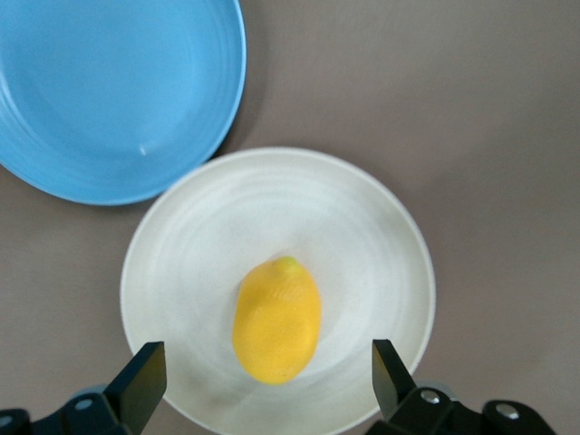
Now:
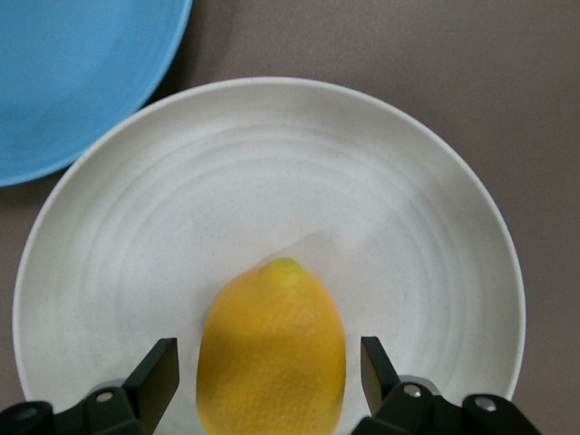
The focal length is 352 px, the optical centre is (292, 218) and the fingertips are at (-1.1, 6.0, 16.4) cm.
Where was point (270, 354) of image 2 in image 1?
[276, 310]
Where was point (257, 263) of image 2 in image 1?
[270, 257]
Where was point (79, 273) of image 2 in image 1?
[155, 258]
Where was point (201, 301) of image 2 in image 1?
[232, 280]
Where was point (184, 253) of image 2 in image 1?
[222, 248]
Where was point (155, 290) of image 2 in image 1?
[202, 271]
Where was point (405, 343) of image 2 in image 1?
[363, 315]
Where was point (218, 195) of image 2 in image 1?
[247, 212]
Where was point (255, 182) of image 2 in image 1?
[270, 206]
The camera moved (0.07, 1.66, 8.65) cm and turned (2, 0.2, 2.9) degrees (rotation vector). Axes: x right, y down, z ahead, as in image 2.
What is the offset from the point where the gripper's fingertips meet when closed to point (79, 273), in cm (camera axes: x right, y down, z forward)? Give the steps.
In image 1: (155, 258)
Lens distortion: small
Corrected for the turn = (155, 258) rotated by (-2, -0.2, -2.9) degrees = (155, 278)
Parallax in x = 155 − 79 = 76 px
Pixels from centre = 155 − 292 = -137 px
Depth = (focal length × move right − pixels from centre × move ahead) ÷ parallax = (352 × 0.07 − (-137) × 8.65) ÷ 76 = (24.64 − (-1185.05)) ÷ 76 = 1209.69 ÷ 76 = 15.9 cm
Right of the camera = (x − centre x) × depth ÷ focal length = (79 − 292) × 15.9 ÷ 352 = -9.6 cm
Down from the camera = (y − centre y) × depth ÷ focal length = (273 − 218) × 15.9 ÷ 352 = 2.5 cm
From the fingertips = (right, down, depth) − fingertips = (-9.6, 2.5, 15.9) − (-1.1, 6.0, 16.4) = (-8.5, -3.5, -0.5) cm
Would closing now pinch that exact spot? no
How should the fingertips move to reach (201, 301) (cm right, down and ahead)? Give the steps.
In image 1: (232, 280)
Lens distortion: small
Corrected for the turn = (232, 280) rotated by (-2, -0.2, -2.9) degrees = (234, 296)
Parallax in x = 234 − 201 = 33 px
Pixels from centre = 234 − 292 = -58 px
Depth = (focal length × move right − pixels from centre × move ahead) ÷ parallax = (352 × 0.07 − (-58) × 8.65) ÷ 33 = (24.64 − (-501.7)) ÷ 33 = 526.34 ÷ 33 = 15.9 cm
Right of the camera = (x − centre x) × depth ÷ focal length = (201 − 292) × 15.9 ÷ 352 = -4.1 cm
Down from the camera = (y − centre y) × depth ÷ focal length = (301 − 218) × 15.9 ÷ 352 = 3.7 cm
From the fingertips = (right, down, depth) − fingertips = (-4.1, 3.7, 15.9) − (-1.1, 6.0, 16.4) = (-3.0, -2.3, -0.5) cm
Would closing now pinch that exact spot? no
